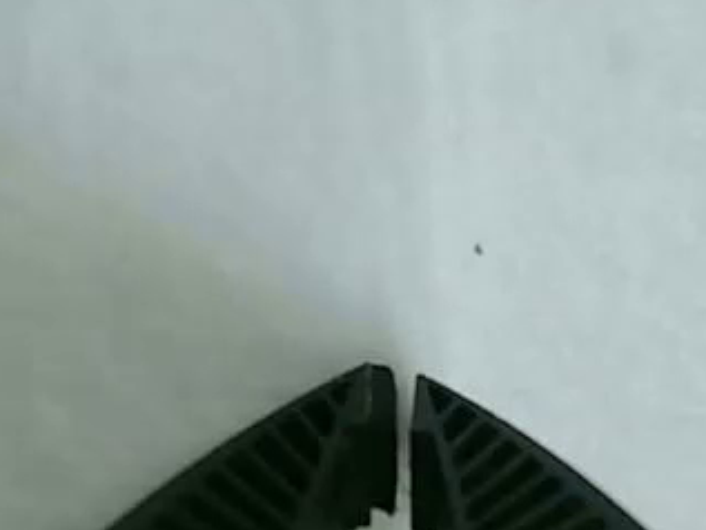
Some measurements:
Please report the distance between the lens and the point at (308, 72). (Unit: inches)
4.9 inches.
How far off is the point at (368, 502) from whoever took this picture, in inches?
4.9 inches.
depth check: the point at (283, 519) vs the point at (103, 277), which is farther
The point at (103, 277).
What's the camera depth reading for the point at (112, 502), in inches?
5.4 inches.
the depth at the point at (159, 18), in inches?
4.9 inches.
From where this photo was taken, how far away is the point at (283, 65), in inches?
4.9 inches.
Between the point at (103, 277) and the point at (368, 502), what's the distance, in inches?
1.7 inches.
